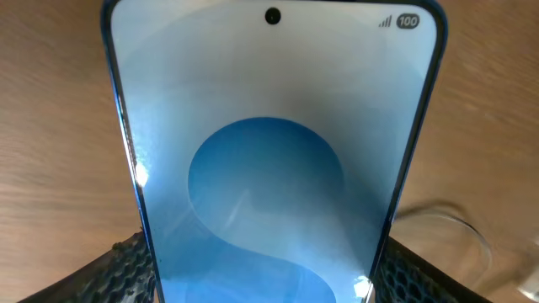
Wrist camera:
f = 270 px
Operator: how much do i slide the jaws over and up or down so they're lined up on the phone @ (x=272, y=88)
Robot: right: 0.2cm, then up: 5.7cm
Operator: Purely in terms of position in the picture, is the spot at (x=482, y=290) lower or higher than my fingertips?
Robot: lower
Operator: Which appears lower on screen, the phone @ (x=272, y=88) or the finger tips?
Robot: the finger tips
